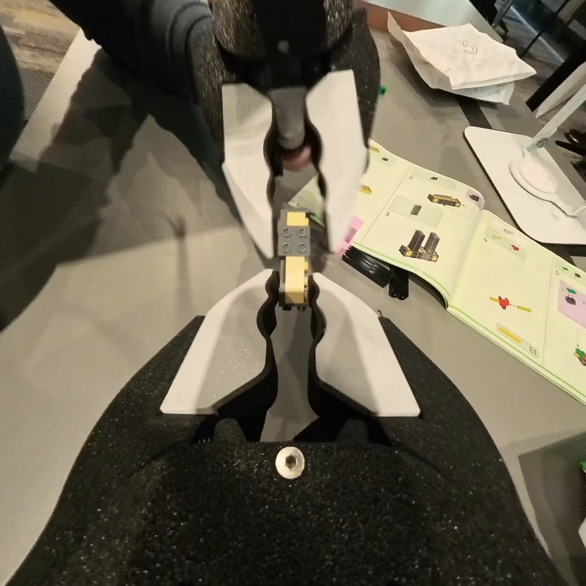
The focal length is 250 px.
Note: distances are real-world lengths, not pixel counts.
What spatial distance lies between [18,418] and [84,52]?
1.258 ft

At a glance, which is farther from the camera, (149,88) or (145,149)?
(149,88)

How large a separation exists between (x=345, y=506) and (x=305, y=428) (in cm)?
14.0

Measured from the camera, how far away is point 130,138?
0.24 meters

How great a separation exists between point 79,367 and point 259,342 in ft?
0.50

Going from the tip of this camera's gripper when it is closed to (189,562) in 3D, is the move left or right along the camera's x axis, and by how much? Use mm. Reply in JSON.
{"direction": "left", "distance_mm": 16}

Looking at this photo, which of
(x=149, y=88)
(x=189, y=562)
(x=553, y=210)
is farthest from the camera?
(x=553, y=210)

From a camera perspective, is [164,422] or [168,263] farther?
[168,263]

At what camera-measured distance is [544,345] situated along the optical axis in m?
0.24

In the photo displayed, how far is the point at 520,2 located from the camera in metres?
2.99

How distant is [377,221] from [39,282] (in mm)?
294

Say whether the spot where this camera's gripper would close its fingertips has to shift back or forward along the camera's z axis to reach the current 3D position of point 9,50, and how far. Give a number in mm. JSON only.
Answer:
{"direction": "forward", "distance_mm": 31}

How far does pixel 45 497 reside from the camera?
131 mm

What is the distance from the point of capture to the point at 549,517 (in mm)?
181

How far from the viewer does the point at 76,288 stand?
7.01 inches

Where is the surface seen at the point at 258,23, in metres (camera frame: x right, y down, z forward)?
(-0.018, -0.139, 0.127)

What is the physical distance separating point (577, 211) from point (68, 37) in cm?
226.5

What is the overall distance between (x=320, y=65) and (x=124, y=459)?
0.604 feet

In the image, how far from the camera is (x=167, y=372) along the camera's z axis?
2.83 inches

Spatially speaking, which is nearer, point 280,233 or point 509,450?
point 280,233

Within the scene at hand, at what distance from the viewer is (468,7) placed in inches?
23.45

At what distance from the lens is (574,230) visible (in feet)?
1.11

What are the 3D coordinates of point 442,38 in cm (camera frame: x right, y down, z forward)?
(25.5, -43.4, 42.0)

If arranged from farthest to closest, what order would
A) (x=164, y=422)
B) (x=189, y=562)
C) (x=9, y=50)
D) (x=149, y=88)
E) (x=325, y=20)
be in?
(x=149, y=88) > (x=9, y=50) > (x=325, y=20) > (x=164, y=422) > (x=189, y=562)

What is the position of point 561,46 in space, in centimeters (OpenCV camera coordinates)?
(322.2, -295.5, 295.1)

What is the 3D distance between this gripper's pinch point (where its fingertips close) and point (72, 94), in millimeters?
319

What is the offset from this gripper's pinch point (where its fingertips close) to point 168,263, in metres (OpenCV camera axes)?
(-0.102, -0.014, 0.057)
